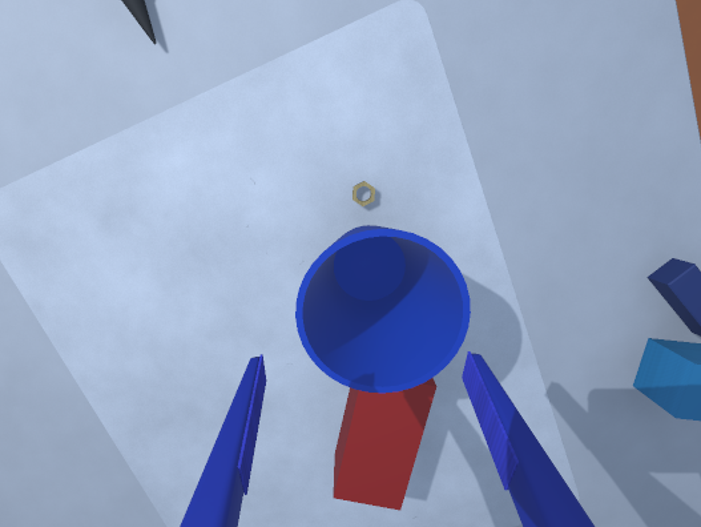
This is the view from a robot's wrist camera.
camera range to the cup located at 382,310 = 23.3 cm
the nut located at 367,201 z-depth = 23.1 cm
camera depth of the block located at 381,445 = 23.3 cm
